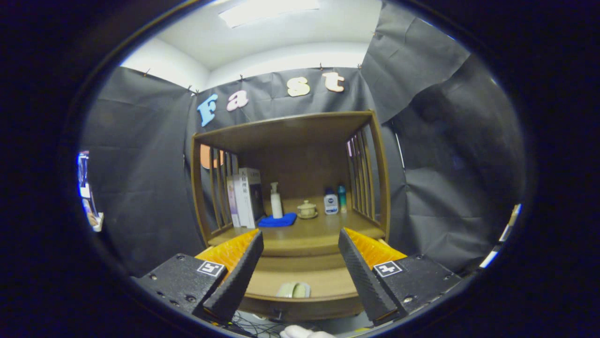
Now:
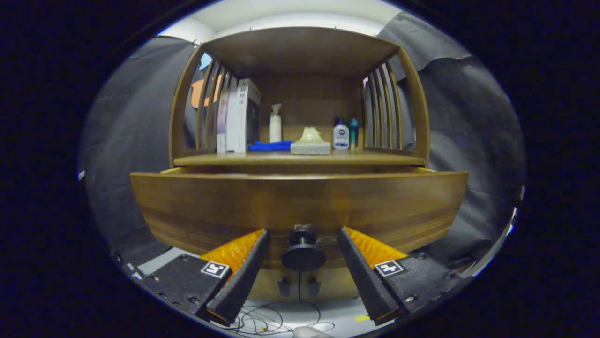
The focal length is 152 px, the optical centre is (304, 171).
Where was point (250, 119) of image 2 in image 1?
[254, 201]
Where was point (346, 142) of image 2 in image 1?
[335, 208]
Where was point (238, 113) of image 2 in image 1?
[244, 200]
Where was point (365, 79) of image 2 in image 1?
[348, 142]
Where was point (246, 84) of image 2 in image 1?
[245, 173]
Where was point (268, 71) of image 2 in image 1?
[261, 149]
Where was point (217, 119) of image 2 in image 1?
[229, 202]
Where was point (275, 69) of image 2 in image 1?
[266, 147]
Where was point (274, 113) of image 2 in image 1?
[274, 191]
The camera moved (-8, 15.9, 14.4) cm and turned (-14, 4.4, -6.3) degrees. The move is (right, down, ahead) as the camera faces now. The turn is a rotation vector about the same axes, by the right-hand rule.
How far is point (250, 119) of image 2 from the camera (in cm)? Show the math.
Same point in image 1: (254, 201)
Lens distortion: too large to triangulate
Estimated depth ~ 43.7 cm
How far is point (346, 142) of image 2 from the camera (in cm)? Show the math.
Same point in image 1: (335, 208)
Lens distortion: too large to triangulate
Estimated depth ~ 54.5 cm
